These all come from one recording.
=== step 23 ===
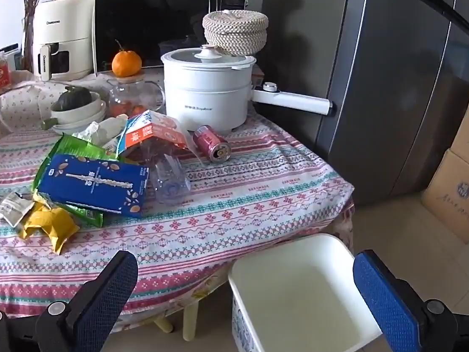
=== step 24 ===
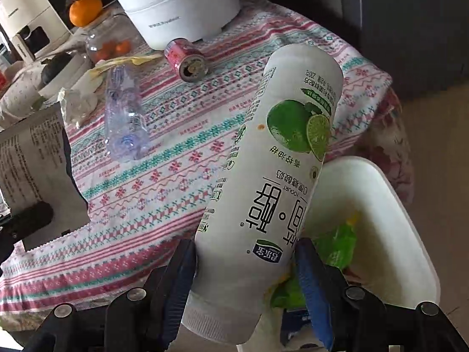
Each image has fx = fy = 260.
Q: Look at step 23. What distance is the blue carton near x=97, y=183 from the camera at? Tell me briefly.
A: Its depth is about 35.8 centimetres.
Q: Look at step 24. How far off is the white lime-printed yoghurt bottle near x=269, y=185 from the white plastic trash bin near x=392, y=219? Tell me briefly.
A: It comes to 23.3 centimetres.
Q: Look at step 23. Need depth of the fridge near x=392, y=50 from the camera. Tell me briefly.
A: It's about 53.4 centimetres away.
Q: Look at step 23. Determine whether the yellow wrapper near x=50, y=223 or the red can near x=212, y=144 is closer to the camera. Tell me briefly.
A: The yellow wrapper, by the look of it.
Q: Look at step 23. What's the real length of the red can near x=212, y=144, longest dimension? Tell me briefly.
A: Somewhere around 9.2 centimetres.
